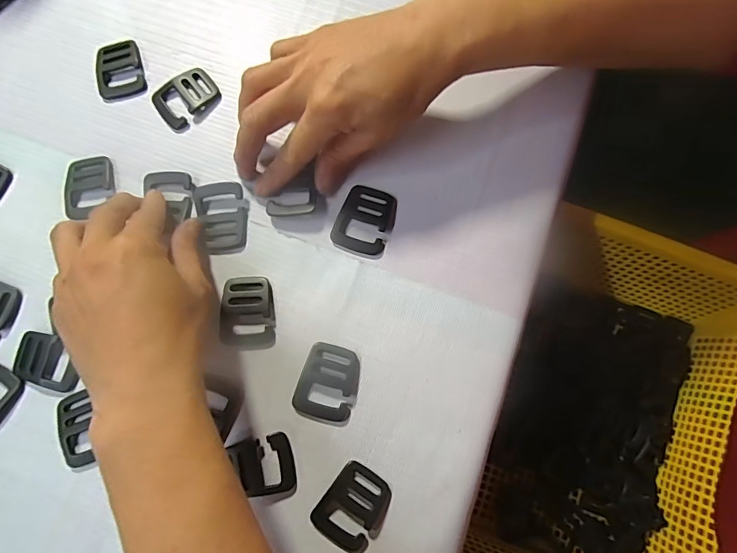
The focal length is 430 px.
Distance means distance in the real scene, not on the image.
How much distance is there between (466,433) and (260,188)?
0.651ft

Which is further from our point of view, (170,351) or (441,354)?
(441,354)

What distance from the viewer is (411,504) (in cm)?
24.6

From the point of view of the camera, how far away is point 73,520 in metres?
0.253

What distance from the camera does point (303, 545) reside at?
0.245 meters

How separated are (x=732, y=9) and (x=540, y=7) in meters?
0.105

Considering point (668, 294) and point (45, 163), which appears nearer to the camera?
point (45, 163)

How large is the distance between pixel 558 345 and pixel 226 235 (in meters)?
0.325

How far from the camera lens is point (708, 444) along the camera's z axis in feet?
1.178

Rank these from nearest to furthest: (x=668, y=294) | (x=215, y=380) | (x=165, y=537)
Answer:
1. (x=165, y=537)
2. (x=215, y=380)
3. (x=668, y=294)

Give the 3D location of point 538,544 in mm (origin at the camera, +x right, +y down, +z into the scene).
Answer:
(153, 242, 387)

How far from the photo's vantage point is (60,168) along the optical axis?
0.965 feet

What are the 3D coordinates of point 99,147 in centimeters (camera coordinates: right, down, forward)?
(-18.6, -8.9, 29.7)

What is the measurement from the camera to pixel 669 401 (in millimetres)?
402

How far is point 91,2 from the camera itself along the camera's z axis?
0.320 metres

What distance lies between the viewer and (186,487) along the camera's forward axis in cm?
17.8

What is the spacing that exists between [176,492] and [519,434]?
12.72 inches

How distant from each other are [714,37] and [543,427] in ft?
1.056

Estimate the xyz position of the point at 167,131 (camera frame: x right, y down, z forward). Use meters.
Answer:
(-0.139, -0.101, 0.297)

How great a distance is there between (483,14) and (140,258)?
212 mm

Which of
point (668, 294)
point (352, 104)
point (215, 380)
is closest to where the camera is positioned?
point (352, 104)

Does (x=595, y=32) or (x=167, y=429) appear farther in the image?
(x=595, y=32)

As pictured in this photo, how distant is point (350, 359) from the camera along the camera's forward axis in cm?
26.1
